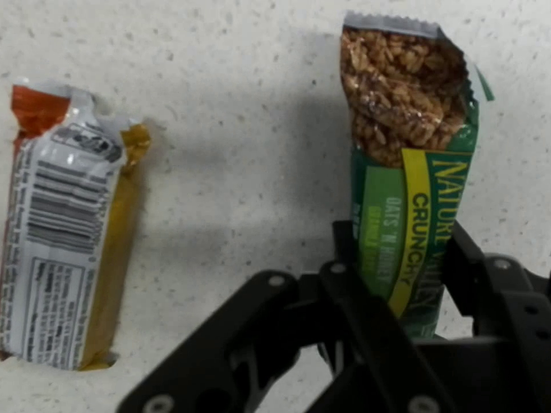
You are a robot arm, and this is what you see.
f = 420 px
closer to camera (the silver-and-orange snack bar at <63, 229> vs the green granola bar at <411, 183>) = green granola bar
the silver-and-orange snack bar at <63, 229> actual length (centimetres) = 12
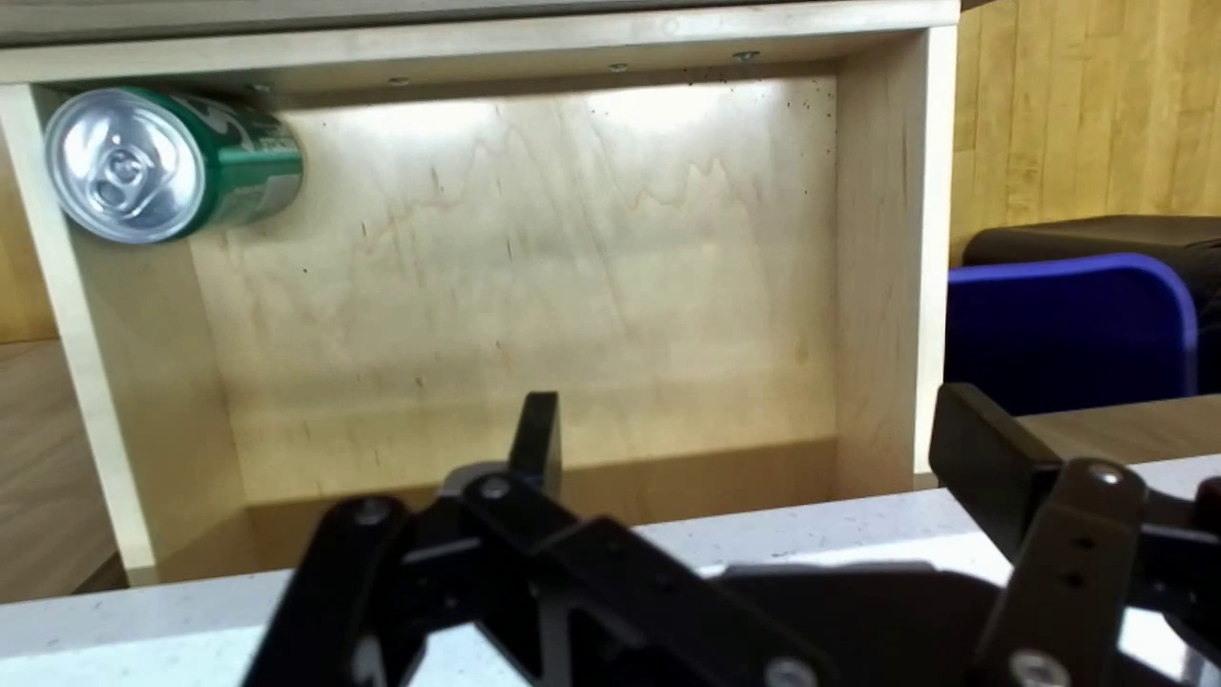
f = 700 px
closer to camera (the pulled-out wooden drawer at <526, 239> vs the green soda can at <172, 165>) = green soda can
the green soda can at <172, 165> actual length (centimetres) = 11
